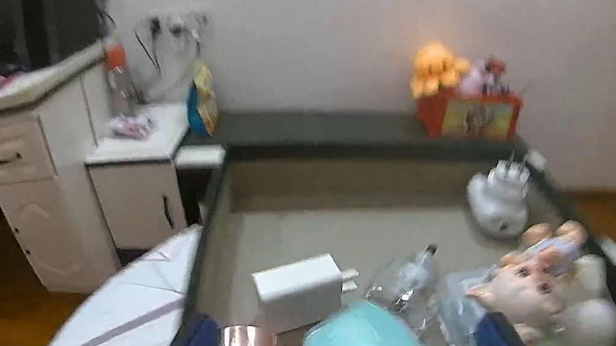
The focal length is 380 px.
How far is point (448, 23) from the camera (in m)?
1.12
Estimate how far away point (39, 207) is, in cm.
78.3
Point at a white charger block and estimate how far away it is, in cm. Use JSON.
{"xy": [296, 294], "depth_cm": 19.5}
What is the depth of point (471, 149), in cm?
32.1
